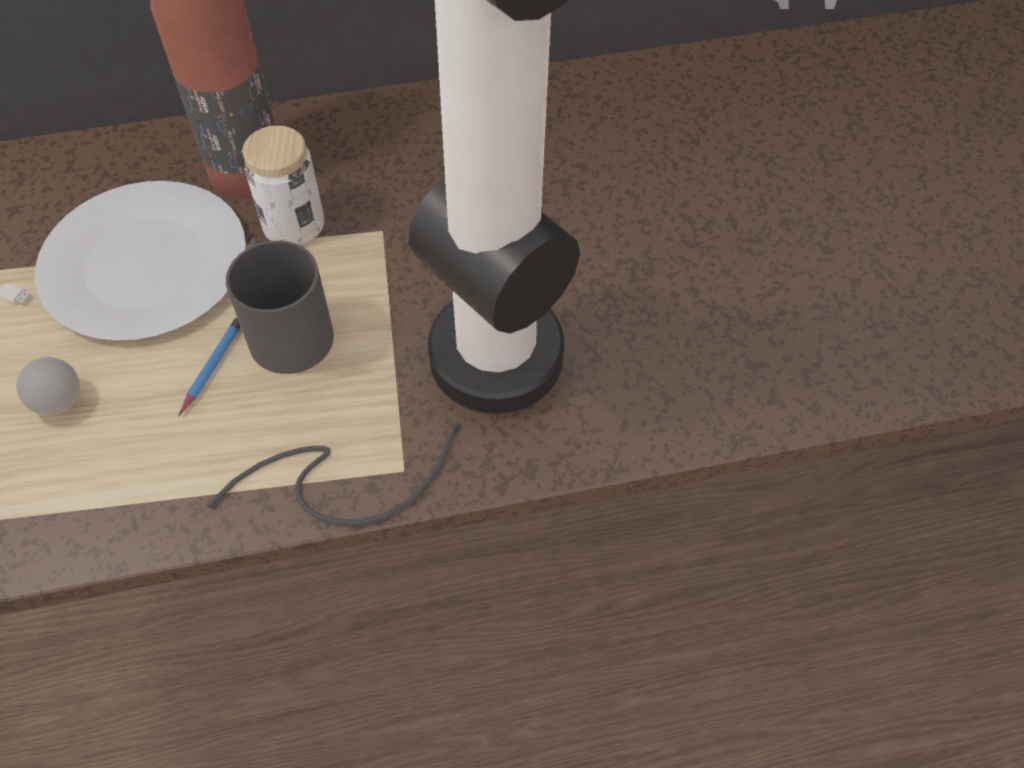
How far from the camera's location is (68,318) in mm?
1074

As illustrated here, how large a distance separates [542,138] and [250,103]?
0.43m

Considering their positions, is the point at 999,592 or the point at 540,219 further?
the point at 999,592

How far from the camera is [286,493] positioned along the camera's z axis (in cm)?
97.9

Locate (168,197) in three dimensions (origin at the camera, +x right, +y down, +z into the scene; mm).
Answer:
(-386, -210, 1170)

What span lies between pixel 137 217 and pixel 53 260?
0.333ft

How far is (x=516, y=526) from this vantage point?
200.0 cm

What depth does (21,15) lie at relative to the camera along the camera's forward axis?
1.24 meters

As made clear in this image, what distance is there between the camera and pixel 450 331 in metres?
1.04

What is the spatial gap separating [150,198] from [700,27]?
2.617 ft

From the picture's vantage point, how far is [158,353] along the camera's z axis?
1.07m

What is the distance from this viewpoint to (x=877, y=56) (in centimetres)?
131.8

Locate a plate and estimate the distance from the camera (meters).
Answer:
[138,260], 1.129 meters

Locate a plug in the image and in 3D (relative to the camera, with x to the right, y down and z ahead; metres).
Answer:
(14, 293), at (-0.525, -0.095, 1.097)

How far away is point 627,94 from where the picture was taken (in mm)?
1280

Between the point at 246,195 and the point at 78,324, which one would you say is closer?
the point at 78,324

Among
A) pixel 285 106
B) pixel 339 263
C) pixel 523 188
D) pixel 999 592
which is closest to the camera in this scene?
pixel 523 188

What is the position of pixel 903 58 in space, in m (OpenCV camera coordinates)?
(0.495, -0.412, 1.316)
